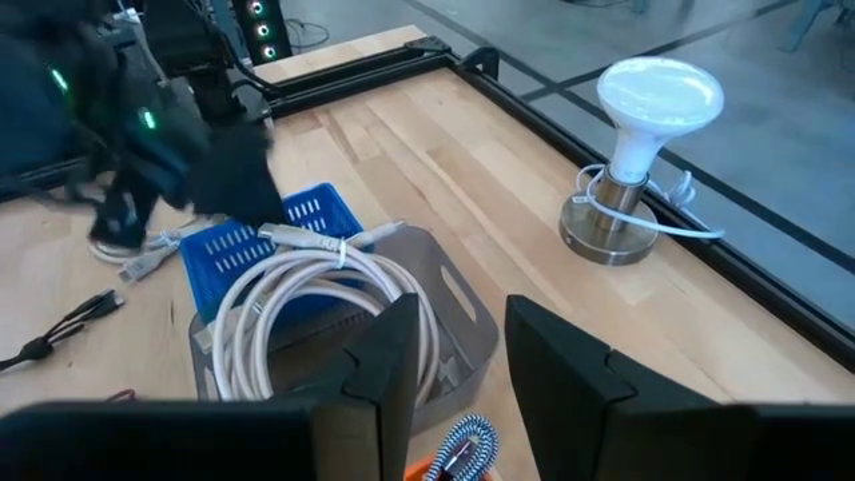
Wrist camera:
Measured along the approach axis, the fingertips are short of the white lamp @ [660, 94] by 260mm.
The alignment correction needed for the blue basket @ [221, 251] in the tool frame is 212mm to the left and 107mm down.
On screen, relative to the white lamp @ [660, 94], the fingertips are lower.
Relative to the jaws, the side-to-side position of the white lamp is 172mm to the right.
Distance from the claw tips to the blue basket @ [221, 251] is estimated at 381mm.
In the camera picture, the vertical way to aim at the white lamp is up.
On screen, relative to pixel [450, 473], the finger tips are higher.
